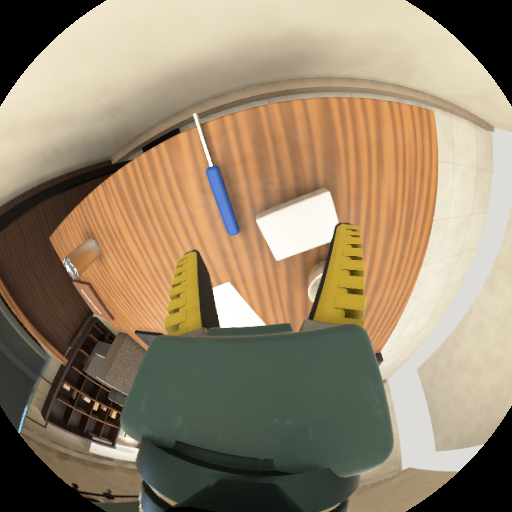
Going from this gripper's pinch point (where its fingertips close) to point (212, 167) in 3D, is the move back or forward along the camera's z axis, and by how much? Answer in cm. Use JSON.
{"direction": "forward", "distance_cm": 11.5}

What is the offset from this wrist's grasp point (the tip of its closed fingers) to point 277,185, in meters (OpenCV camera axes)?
(0.027, -0.114, 0.139)

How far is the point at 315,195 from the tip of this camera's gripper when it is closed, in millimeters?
171

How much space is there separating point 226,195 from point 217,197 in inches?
0.60

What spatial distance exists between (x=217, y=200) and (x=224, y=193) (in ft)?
0.056

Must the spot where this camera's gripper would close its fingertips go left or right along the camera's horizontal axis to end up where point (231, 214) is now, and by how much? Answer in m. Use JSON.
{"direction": "left", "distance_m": 0.050}

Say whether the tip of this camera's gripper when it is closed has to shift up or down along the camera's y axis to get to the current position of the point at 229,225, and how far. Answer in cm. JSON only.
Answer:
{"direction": "up", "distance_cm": 5.0}

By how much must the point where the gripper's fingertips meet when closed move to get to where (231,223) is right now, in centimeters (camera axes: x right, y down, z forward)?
(-5.1, -5.3, 16.5)

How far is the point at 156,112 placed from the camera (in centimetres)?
55.7

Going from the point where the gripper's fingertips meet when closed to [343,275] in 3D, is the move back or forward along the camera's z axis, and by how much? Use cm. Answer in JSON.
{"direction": "back", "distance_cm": 6.6}

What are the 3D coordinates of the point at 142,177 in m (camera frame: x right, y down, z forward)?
(-0.223, -0.154, 0.278)

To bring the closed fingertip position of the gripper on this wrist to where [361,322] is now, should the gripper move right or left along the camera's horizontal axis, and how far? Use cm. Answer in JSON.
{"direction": "right", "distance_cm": 2.9}

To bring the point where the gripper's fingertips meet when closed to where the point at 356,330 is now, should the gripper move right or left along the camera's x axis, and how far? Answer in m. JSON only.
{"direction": "right", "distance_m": 0.020}

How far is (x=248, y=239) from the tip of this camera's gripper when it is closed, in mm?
204

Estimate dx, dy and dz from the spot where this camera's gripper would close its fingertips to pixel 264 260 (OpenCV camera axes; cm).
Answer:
(0.9, 1.3, 22.5)

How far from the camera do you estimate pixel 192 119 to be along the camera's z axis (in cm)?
75.0

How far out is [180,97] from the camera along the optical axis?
511 mm

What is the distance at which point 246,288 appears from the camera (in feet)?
1.352

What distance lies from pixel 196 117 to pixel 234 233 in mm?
214

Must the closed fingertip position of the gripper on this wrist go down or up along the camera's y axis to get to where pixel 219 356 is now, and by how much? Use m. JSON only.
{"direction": "down", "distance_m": 0.033}
